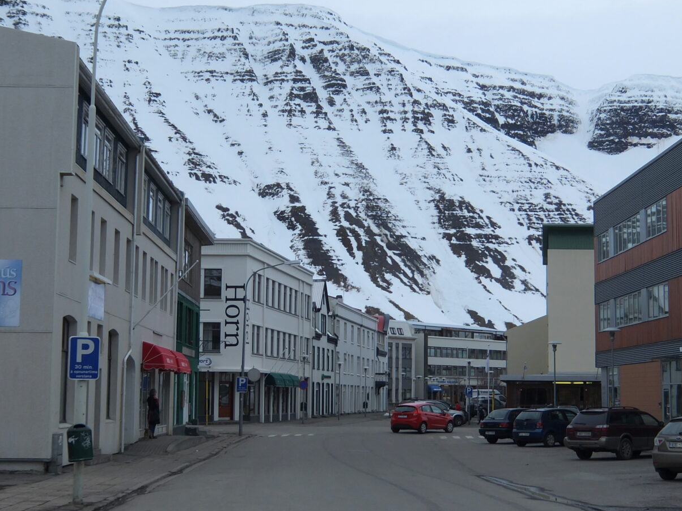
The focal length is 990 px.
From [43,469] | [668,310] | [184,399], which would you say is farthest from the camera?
[184,399]

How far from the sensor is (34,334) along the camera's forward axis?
852 inches

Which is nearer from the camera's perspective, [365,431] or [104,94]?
[104,94]

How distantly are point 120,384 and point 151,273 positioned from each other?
7.30 meters

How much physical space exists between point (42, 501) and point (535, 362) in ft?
220

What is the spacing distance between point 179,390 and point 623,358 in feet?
68.5

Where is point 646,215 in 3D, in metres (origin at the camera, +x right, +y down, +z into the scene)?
(13.38, -1.75, 42.83)

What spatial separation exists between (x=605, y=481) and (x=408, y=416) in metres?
27.5

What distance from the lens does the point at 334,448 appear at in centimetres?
3329

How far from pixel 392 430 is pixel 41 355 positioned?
29804 mm

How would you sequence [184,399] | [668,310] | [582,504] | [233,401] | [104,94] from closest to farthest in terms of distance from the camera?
[582,504] < [104,94] < [668,310] < [184,399] < [233,401]

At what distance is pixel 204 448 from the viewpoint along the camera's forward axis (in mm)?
33426

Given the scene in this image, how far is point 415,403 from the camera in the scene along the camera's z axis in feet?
167

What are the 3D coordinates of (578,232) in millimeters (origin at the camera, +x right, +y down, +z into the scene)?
(17201, -1659, 70859)

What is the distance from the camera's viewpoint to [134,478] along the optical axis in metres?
20.7

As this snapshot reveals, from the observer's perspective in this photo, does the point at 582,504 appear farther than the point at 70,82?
No

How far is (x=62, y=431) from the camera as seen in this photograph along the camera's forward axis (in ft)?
72.5

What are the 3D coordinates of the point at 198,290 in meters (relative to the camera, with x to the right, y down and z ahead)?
(-7.53, 1.87, 52.31)

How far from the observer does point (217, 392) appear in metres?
64.4

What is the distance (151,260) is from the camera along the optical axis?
35896 millimetres

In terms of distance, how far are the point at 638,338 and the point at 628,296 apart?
2.47 meters

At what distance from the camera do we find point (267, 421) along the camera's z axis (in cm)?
6794

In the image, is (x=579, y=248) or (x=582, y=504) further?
(x=579, y=248)
